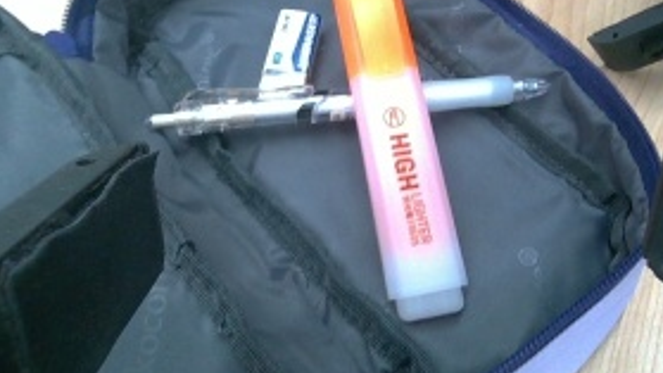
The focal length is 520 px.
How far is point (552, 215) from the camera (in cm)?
18.2
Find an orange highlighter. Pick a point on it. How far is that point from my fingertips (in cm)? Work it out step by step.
Where the fingertips would meet: at (416, 180), depth ~ 11.2 cm
Orange highlighter: at (409, 207), depth ~ 16.7 cm
Forward = object depth - fingertip depth = 16.7 - 11.2 = 5.5 cm
Right of the fingertips ~ 0.3 cm
Down from the fingertips ~ 1.0 cm
Distance = sqrt(forward**2 + right**2 + down**2) = sqrt(5.5**2 + 0.3**2 + 1.0**2) = 5.6 cm
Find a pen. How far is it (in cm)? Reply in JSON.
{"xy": [205, 117], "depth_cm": 18.3}
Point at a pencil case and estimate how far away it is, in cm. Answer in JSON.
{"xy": [267, 357], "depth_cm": 14.0}
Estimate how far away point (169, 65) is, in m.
0.21
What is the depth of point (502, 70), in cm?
20.9
